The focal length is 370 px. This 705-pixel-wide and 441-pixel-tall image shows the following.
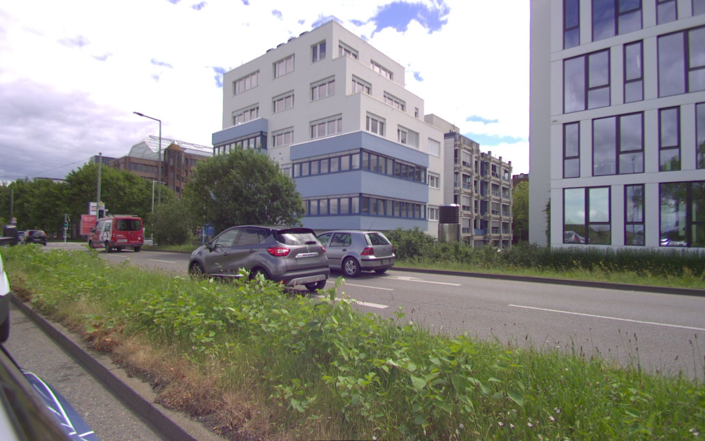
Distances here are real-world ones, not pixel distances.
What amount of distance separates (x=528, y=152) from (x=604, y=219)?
895 cm

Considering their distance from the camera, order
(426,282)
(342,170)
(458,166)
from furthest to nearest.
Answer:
(458,166) → (342,170) → (426,282)

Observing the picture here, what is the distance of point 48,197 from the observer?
232 feet

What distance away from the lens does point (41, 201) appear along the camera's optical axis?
66722 mm

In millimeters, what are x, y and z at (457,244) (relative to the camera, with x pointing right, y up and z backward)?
(5744, -1300, -18993)

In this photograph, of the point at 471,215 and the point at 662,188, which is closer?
the point at 662,188

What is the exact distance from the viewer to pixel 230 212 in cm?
1961

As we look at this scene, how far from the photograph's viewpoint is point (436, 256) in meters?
19.1

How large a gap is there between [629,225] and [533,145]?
391 inches

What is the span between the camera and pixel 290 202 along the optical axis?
2191 centimetres

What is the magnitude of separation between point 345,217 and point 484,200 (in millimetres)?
44172

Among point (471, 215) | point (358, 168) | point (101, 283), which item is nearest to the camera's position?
point (101, 283)

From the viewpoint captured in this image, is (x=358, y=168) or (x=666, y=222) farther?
(x=358, y=168)

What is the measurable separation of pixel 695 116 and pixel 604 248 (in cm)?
691

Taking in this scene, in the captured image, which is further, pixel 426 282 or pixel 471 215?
pixel 471 215

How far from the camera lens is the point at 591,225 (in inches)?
757

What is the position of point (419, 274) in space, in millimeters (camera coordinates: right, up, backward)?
(2359, -1728, -11851)

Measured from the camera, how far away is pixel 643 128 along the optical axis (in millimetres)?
17999

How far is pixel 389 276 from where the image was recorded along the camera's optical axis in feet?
37.4

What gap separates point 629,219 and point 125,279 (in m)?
21.6

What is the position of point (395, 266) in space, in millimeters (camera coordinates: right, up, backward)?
(1350, -1276, -10267)

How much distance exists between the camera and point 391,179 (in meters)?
33.5

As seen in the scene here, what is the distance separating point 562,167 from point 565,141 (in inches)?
55.5
